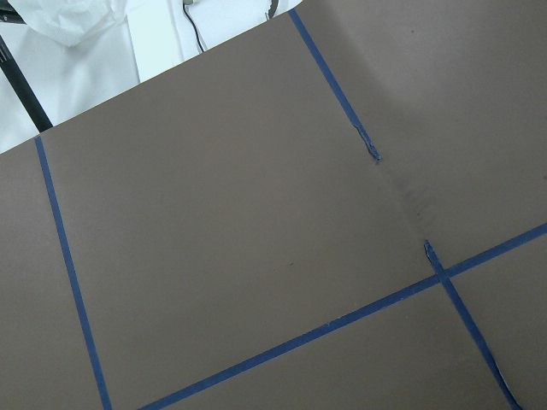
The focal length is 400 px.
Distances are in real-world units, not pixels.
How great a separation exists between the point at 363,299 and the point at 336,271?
0.042 meters

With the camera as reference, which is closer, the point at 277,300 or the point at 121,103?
the point at 277,300

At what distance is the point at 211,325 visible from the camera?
458 millimetres

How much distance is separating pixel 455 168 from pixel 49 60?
28.46 inches

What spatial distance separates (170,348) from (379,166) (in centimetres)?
32.2

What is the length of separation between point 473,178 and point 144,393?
1.462ft

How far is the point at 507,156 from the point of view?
448 mm

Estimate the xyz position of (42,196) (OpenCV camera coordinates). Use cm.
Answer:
(-31.7, -1.6, 54.4)

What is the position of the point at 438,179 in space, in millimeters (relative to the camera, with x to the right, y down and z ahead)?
(188, -32, 455)

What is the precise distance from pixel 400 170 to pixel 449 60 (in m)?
0.157

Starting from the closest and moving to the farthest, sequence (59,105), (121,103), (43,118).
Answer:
1. (121,103)
2. (43,118)
3. (59,105)

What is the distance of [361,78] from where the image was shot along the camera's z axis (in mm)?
505

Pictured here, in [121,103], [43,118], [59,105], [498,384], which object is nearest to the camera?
[498,384]

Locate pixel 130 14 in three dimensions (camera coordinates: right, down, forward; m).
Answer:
(-0.260, -0.351, 0.719)

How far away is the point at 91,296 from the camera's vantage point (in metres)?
0.493

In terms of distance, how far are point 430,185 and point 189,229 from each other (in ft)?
0.955

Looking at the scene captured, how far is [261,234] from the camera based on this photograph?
18.71 inches

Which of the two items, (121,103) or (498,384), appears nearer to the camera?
(498,384)

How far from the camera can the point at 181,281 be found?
47.8cm

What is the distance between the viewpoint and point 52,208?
1.758 feet

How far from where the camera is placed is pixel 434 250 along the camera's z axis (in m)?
0.436

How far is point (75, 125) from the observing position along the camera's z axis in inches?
22.22

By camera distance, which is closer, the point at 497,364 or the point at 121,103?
the point at 497,364
